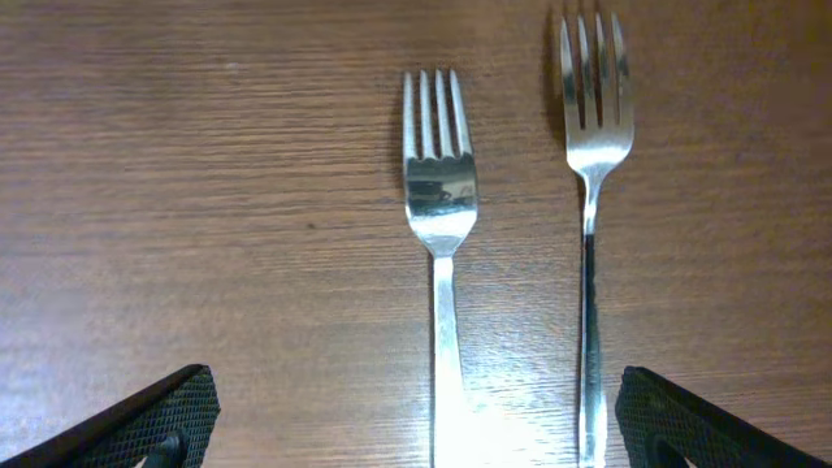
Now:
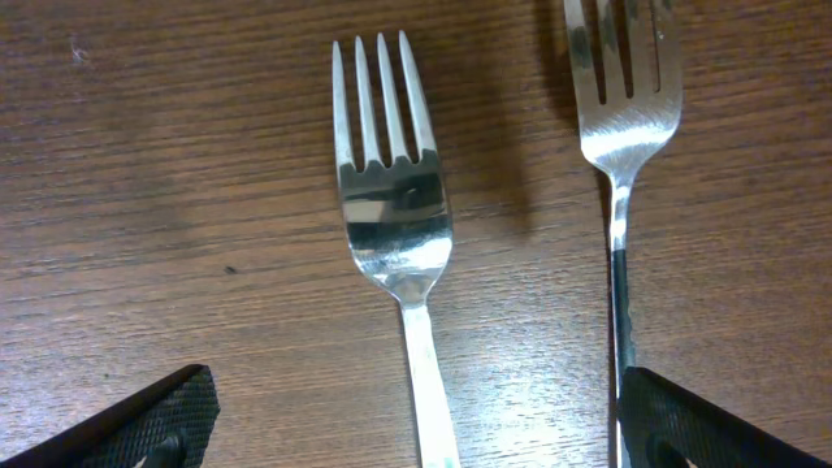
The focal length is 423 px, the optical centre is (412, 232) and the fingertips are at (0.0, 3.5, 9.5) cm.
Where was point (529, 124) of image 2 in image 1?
[533, 139]
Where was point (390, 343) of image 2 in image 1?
[420, 292]
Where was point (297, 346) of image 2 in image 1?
[351, 288]
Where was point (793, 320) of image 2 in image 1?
[710, 299]
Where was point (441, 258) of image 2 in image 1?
[467, 229]
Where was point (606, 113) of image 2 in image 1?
[584, 136]
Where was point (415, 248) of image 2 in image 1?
[452, 218]
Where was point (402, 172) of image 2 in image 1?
[448, 165]
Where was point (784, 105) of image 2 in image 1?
[704, 143]
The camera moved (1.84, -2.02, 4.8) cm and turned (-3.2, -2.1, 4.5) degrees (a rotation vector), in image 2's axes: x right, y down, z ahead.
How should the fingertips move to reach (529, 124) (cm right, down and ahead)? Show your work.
Same point in image 1: (533, 139)
Lens distortion: small
Without the rotation = (533, 139) rotated by (3.2, 2.1, -4.5) degrees = (543, 103)
Parallax in y = 103 − 124 = -21 px
Pixels from centre = 103 − 232 = -129 px
Depth = (focal length × move down − pixels from centre × move ahead) ÷ parallax = (423 × (-2.02) − (-129) × 4.8) ÷ (-21) = (-854.46 − (-619.2)) ÷ (-21) = -235.26 ÷ (-21) = 11.2 cm
Right of the camera = (x − centre x) × depth ÷ focal length = (529 − 412) × 11.2 ÷ 423 = 3.1 cm
Down from the camera = (y − centre y) × depth ÷ focal length = (124 − 232) × 11.2 ÷ 423 = -2.9 cm
Offset = (right, down, depth) − fingertips = (3.1, -2.9, 11.2) − (0.0, 3.5, 9.5) = (3.1, -6.4, 1.7) cm
Between the fingers? no
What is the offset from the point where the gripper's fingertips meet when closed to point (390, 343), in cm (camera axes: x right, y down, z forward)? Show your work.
Same point in image 1: (420, 292)
Lens distortion: small
Without the rotation = (420, 292) rotated by (3.2, 2.1, -4.5) degrees = (439, 267)
Parallax in y = 267 − 343 = -76 px
Pixels from centre = 267 − 232 = 35 px
Depth = (focal length × move down − pixels from centre × move ahead) ÷ parallax = (423 × (-2.02) − 35 × 4.8) ÷ (-76) = (-854.46 − 168) ÷ (-76) = -1022.46 ÷ (-76) = 13.5 cm
Right of the camera = (x − centre x) × depth ÷ focal length = (390 − 412) × 13.5 ÷ 423 = -0.7 cm
Down from the camera = (y − centre y) × depth ÷ focal length = (343 − 232) × 13.5 ÷ 423 = 3.5 cm
Offset = (right, down, depth) − fingertips = (-0.7, 3.5, 13.5) − (0.0, 3.5, 9.5) = (-0.7, 0.0, 4.0) cm
Between the fingers? no
